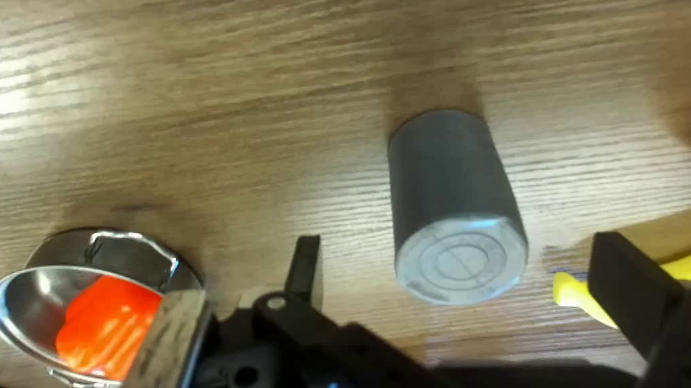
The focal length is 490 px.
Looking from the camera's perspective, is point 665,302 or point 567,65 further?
point 567,65

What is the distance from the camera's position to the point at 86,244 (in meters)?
0.23

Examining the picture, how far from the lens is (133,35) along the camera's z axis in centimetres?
17.0

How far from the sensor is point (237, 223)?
226 millimetres

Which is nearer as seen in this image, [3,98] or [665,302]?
[665,302]

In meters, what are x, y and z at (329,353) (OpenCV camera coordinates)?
(-0.003, 0.029, 0.089)

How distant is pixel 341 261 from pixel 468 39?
0.397 feet

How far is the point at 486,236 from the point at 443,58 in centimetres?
6.6

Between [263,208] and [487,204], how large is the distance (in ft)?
0.36

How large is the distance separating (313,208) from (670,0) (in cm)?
14.9

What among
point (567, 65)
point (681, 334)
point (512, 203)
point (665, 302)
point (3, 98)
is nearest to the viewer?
point (681, 334)

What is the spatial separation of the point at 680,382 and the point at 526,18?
11.8cm

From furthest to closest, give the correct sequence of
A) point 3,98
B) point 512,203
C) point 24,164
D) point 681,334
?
1. point 24,164
2. point 3,98
3. point 512,203
4. point 681,334

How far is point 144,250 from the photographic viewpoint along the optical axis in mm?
232

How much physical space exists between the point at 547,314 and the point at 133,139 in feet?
0.71

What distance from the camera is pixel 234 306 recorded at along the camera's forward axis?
0.873ft

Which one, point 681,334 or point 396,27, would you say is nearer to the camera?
point 681,334

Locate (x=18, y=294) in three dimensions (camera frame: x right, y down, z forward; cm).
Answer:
(-15.9, 4.9, 24.9)

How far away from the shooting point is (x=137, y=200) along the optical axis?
22.0 cm

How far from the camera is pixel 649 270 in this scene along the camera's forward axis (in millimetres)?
127

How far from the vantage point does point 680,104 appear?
0.17 m

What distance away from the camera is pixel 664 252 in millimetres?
223

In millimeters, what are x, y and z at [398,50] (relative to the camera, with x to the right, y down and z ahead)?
(18, -48, 167)
